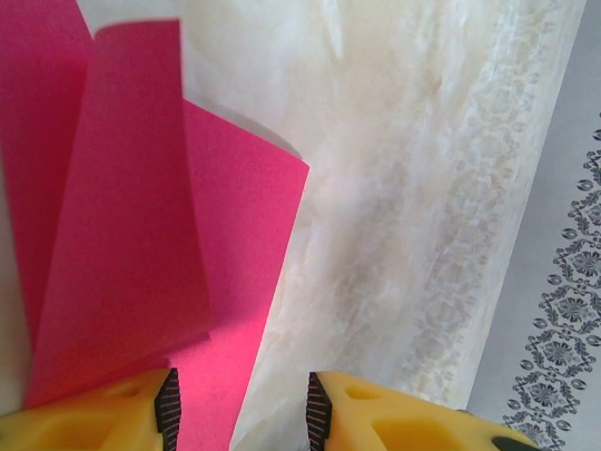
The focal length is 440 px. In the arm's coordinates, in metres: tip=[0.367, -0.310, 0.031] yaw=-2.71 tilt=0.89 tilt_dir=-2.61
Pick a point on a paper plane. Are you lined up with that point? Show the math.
Paper plane: pixel (135, 238)
Going straight down, the gripper lands at: (196, 363)
Gap right in the picture ~ -0.015 m
Gap up in the picture ~ 0.035 m
Picture right, in the arm's axes = (cos(yaw), sin(yaw)) = (cos(-2.71), sin(-2.71)) = (-0.908, -0.418)
Picture up, in the arm's axes = (-sin(yaw), cos(yaw)) = (0.418, -0.908)
Move = gap right * picture right + gap up * picture up = -0.015 * (-0.908, -0.418) + 0.035 * (0.418, -0.908) = (0.028, -0.026) m
Target = tip + move = (0.367, -0.310) + (0.028, -0.026) = (0.395, -0.336) m
Distance to move = sqrt(0.028**2 + (-0.026)**2) = 0.038 m
Lined up (within 0.02 m)? 0.038 >= 0.02, so no
